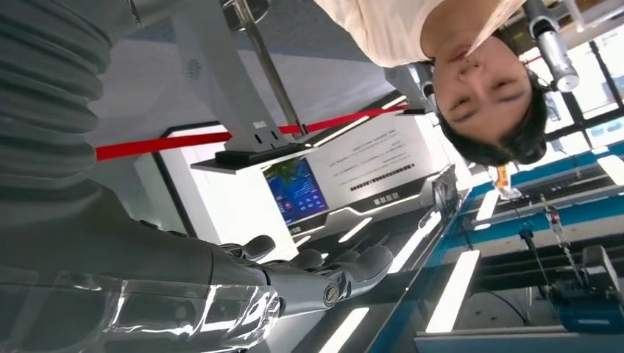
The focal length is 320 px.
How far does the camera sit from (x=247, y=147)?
4.718 ft

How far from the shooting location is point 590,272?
153.2 cm

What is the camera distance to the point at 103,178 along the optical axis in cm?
360.3
